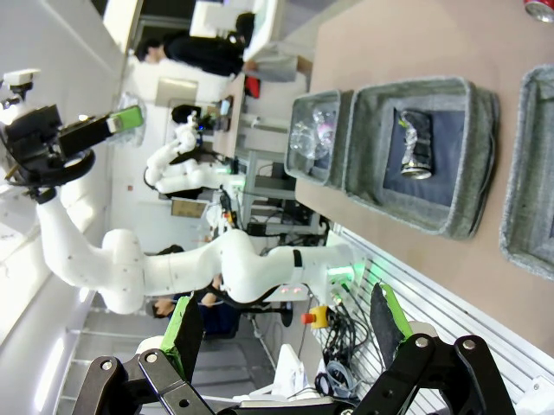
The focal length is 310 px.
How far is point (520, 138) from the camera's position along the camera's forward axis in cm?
26.6

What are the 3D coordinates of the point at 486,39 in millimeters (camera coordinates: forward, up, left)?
(357, 272, -324)

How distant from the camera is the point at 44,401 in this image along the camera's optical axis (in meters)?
1.975

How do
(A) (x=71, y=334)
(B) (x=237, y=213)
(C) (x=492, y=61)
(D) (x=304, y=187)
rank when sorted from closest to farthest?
(C) (x=492, y=61) → (D) (x=304, y=187) → (B) (x=237, y=213) → (A) (x=71, y=334)

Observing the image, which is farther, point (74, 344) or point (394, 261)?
point (74, 344)

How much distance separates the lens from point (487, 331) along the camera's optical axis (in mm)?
477

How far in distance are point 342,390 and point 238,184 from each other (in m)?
1.592

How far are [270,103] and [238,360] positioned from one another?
350.7cm

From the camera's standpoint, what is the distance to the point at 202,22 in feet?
13.122

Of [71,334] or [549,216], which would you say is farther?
[71,334]

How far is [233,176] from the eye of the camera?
2265mm

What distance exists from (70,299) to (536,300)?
4099 mm

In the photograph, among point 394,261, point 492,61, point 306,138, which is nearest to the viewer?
point 492,61

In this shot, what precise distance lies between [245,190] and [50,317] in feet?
8.113

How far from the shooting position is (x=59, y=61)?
7.931 feet

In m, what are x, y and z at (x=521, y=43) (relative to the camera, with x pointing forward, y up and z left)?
(0.296, 0.240, -0.342)

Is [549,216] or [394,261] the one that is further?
[394,261]

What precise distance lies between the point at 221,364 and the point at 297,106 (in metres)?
3.810

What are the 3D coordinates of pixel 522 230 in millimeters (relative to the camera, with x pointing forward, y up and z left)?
(302, -18, -298)

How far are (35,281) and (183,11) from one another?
5.020m

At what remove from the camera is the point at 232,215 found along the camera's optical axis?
2310 mm

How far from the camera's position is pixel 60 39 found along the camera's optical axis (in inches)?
90.39

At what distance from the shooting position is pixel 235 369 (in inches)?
149.55
